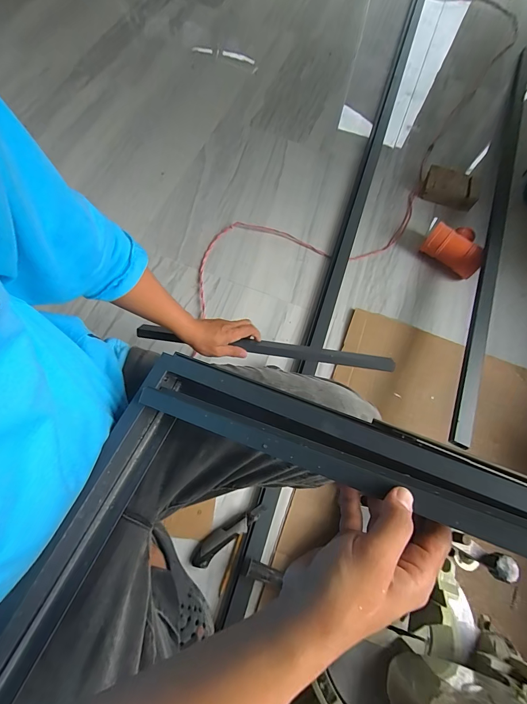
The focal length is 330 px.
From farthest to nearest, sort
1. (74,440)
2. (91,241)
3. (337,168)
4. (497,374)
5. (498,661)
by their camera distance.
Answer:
(337,168) → (497,374) → (498,661) → (91,241) → (74,440)

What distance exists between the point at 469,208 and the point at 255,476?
1057 millimetres

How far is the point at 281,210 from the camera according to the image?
1060mm

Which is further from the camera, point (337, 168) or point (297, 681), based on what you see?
point (337, 168)

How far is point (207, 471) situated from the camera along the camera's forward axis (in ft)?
1.273

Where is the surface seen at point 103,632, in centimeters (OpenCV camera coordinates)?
(-14.9, 26.3, 31.2)

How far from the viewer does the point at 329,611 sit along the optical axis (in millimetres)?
194

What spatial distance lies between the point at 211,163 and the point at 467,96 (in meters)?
0.889

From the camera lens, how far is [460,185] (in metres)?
0.982

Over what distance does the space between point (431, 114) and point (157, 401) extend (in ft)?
4.482

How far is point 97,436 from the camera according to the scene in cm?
32.3

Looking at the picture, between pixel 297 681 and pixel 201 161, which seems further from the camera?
pixel 201 161

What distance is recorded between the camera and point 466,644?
567 mm

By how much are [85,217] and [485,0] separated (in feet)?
6.831

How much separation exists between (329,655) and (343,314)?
0.759 metres

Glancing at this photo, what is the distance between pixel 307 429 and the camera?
30.3 cm

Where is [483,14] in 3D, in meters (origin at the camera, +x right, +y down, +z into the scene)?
(0.981, -1.508, 1.428)

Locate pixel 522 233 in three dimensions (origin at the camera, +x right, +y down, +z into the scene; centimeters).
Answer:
(88.8, -40.8, 110.3)

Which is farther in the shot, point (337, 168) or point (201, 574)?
point (337, 168)

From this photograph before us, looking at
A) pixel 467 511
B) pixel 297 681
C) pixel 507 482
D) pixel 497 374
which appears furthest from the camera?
pixel 497 374

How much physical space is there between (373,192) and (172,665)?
1.105 metres

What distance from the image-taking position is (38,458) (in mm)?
246

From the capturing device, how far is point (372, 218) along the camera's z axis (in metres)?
0.970
